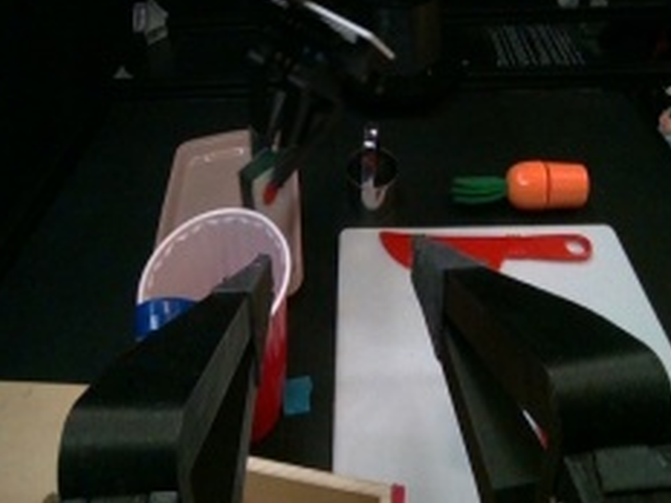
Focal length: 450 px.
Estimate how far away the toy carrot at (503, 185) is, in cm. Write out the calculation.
Real size: about 11.1 cm
Edge pixels: (452, 185), (588, 185)
Size in pixels = 588 - 452 = 136 px
Depth = focal length * real size / size in pixels = 450 * 11.1 / 136 = 36.7 cm
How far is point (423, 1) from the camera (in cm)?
49.0
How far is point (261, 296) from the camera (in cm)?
13.5
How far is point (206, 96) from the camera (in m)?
0.557
